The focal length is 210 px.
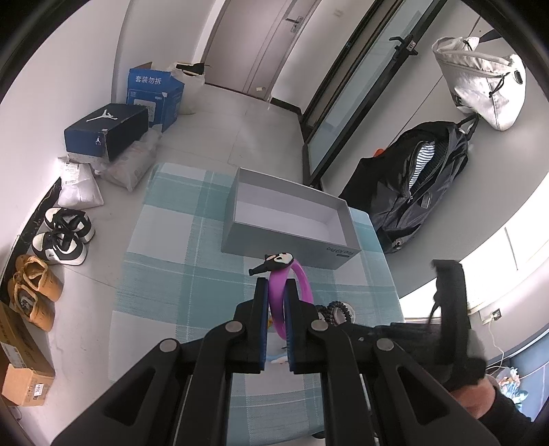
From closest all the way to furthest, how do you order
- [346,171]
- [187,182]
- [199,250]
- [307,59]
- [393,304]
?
[199,250]
[187,182]
[393,304]
[346,171]
[307,59]

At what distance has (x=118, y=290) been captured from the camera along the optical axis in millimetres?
174

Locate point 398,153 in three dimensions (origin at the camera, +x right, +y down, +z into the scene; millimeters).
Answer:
(324, -211, 453)

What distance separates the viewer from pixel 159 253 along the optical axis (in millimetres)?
220

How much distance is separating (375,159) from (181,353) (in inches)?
26.92

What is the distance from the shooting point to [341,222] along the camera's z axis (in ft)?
1.073

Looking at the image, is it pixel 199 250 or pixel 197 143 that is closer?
pixel 199 250

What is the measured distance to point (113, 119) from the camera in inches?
22.08

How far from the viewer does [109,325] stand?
1.415 ft

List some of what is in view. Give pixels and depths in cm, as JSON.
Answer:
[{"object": "black-and-white charm", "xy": [279, 260], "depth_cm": 13.2}]

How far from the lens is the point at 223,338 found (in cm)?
6.9

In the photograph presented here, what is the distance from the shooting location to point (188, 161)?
3.116 ft

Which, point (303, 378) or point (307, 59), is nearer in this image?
point (303, 378)

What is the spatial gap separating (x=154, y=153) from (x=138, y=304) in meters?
0.872

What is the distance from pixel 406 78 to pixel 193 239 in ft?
3.332

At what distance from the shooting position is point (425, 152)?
344mm

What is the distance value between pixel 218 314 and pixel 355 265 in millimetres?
242

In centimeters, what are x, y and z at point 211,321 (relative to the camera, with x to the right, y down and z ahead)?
(-6.6, 9.2, 20.5)
